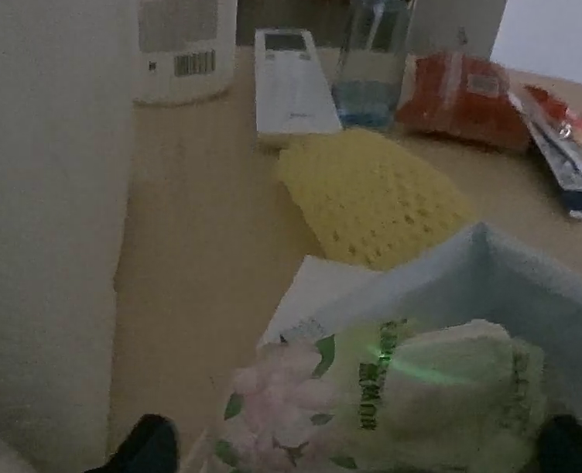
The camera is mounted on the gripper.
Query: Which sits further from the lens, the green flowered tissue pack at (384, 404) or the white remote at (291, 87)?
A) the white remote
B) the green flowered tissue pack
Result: A) the white remote
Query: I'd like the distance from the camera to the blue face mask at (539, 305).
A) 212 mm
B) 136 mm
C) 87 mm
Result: B) 136 mm
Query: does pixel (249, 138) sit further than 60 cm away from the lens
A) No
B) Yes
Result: A) No
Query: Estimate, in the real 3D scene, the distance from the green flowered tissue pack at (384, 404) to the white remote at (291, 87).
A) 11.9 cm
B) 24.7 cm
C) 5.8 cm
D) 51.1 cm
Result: B) 24.7 cm
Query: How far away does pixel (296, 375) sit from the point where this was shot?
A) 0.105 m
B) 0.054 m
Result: A) 0.105 m
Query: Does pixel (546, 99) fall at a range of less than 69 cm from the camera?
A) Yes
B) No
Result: A) Yes
